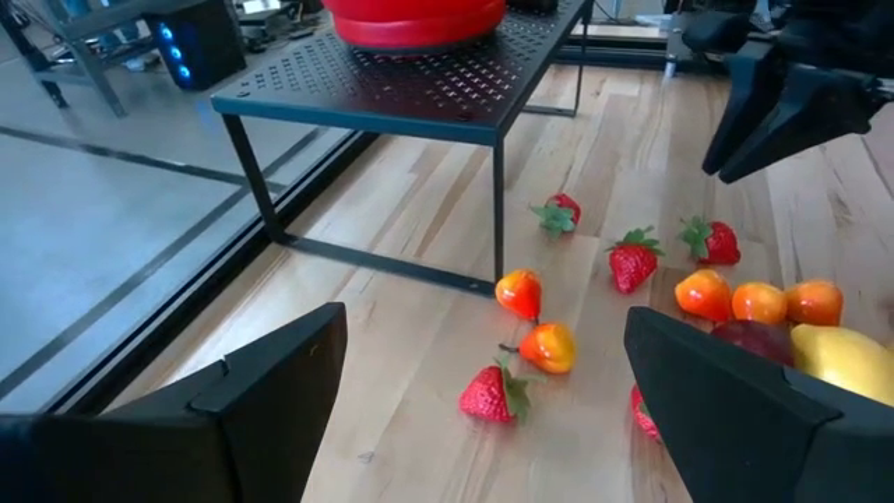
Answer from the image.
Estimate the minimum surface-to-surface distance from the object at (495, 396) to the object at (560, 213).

14.1 centimetres.

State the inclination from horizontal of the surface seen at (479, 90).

1 degree.

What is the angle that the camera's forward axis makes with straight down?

48 degrees.

